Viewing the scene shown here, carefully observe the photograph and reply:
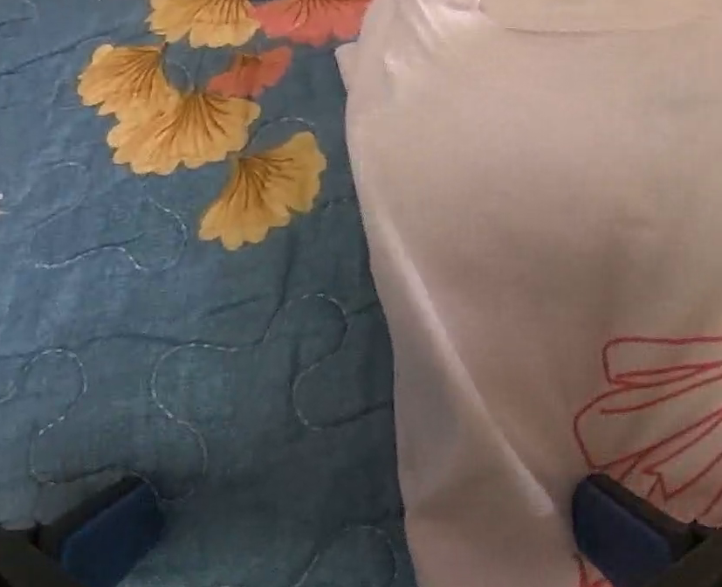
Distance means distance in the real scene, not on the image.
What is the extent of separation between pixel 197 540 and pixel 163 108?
0.135 meters

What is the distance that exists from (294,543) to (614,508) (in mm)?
75

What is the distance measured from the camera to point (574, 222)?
0.141 metres

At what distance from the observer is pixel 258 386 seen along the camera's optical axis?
0.161 metres

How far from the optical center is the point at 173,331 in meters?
0.166

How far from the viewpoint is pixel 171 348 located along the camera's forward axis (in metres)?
0.164

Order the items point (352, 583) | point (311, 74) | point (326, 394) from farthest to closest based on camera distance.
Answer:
point (311, 74) > point (326, 394) > point (352, 583)

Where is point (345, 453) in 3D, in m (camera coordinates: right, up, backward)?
(-0.004, -0.039, -0.155)

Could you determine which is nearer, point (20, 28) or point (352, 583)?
point (352, 583)

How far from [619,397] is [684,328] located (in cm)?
2.2

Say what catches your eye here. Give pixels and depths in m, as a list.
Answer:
- white t-shirt (609,210): 0.139 m

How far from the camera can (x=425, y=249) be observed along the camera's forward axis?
0.150 m

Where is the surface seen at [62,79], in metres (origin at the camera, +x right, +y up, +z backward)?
(-0.107, 0.078, -0.206)

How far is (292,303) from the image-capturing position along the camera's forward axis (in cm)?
17.2

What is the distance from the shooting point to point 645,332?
13.4 cm

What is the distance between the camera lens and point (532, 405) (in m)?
0.136

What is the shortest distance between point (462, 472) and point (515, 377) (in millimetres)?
24

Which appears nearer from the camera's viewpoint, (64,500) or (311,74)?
(64,500)
